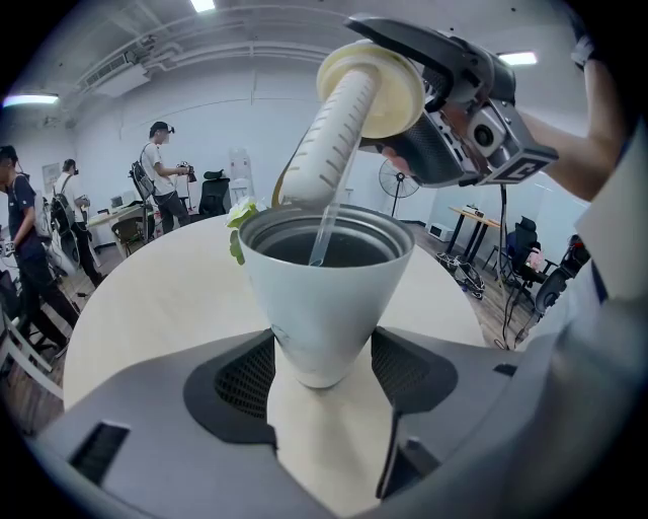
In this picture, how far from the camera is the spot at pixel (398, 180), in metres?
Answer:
2.490 metres.
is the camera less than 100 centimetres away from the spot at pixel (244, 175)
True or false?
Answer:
False.
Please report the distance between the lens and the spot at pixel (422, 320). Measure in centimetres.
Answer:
21.6 centimetres.
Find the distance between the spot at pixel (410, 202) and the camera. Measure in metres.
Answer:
3.033 metres.
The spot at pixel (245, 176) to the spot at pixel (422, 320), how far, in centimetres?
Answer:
256.0 centimetres.
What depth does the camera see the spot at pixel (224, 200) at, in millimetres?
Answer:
1908 millimetres.
